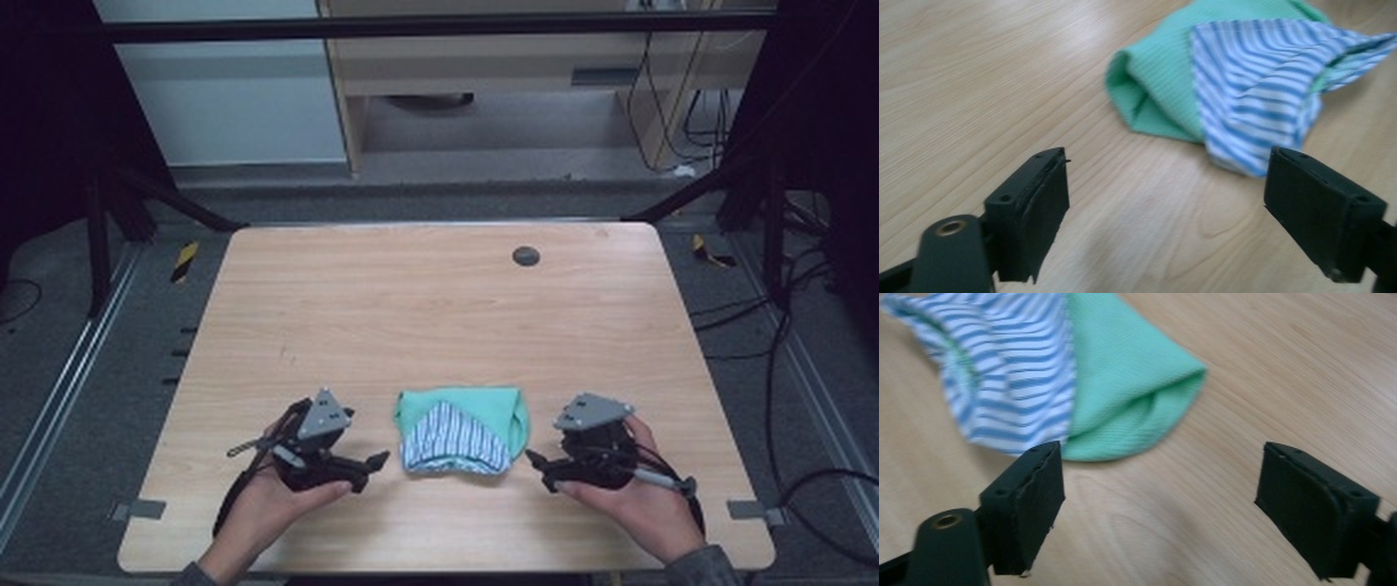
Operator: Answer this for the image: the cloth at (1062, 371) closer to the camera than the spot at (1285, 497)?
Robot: No.
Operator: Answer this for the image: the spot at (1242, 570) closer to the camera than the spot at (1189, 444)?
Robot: Yes.
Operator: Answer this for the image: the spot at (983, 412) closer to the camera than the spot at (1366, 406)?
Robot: Yes.
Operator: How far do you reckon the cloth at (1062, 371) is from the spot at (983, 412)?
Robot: Approximately 2.0 inches.
